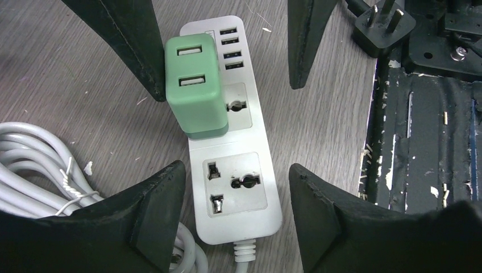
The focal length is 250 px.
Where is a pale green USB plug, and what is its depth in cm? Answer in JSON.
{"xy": [195, 98], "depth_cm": 11.0}
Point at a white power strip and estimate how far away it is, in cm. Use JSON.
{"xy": [236, 198], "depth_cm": 13.7}
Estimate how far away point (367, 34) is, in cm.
18.9
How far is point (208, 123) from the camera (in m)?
0.131
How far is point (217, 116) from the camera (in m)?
0.125
